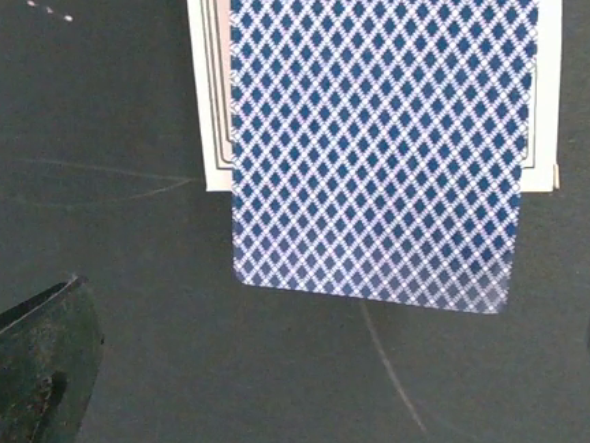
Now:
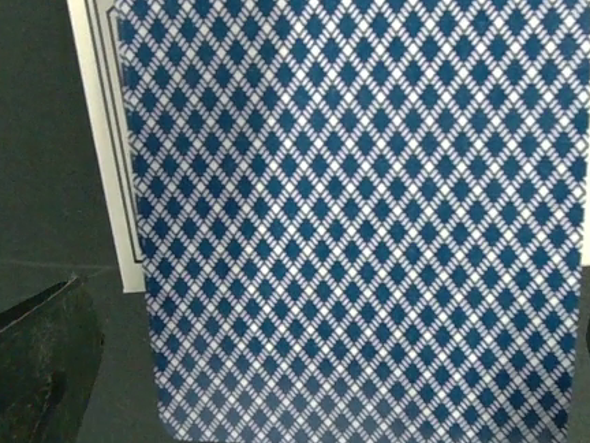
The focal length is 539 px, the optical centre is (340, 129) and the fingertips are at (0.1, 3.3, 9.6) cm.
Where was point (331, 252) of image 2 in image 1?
[348, 172]
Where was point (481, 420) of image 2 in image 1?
[450, 280]
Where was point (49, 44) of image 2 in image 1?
[160, 9]
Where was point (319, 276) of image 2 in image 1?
[339, 188]
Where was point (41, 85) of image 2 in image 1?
[152, 38]
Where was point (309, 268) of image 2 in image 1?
[333, 182]
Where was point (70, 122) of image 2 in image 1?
[171, 65]
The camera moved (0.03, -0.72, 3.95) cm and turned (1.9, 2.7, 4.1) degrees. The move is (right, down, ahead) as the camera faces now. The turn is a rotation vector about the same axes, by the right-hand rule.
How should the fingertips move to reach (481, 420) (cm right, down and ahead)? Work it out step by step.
Match in image 1: (450, 280)
Lens distortion: small
Without the rotation = (450, 280) rotated by (-1.9, -2.7, -4.1) degrees = (436, 291)
Parallax in y = 291 - 420 = -129 px
Pixels from centre = 291 - 129 = 162 px
Depth = (focal length * move down - pixels from centre * move ahead) / parallax = (539 * (-0.72) - 162 * 3.95) / (-129) = (-388.08 - 639.9) / (-129) = -1027.98 / (-129) = 8.0 cm
Right of the camera = (x - centre x) * depth / focal length = (481 - 340) * 8.0 / 539 = 2.1 cm
Down from the camera = (y - centre y) * depth / focal length = (420 - 129) * 8.0 / 539 = 4.3 cm
Offset = (right, down, depth) - fingertips = (2.1, 4.3, 8.0) - (0.1, 3.3, 9.6) = (2.0, 1.0, -1.6) cm
Between the fingers? maybe
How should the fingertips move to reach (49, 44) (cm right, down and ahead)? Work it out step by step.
Match in image 1: (160, 9)
Lens distortion: small
Without the rotation = (160, 9) rotated by (-1.9, -2.7, -4.1) degrees = (125, 40)
Parallax in x = 125 - 49 = 76 px
Pixels from centre = 125 - 340 = -215 px
Depth = (focal length * move right - pixels from centre * move ahead) / parallax = (539 * 0.03 - (-215) * 3.95) / 76 = (16.17 - (-849.25)) / 76 = 865.42 / 76 = 11.4 cm
Right of the camera = (x - centre x) * depth / focal length = (49 - 340) * 11.4 / 539 = -6.2 cm
Down from the camera = (y - centre y) * depth / focal length = (44 - 129) * 11.4 / 539 = -1.8 cm
Offset = (right, down, depth) - fingertips = (-6.2, -1.8, 11.4) - (0.1, 3.3, 9.6) = (-6.3, -5.1, 1.8) cm
Between the fingers? no
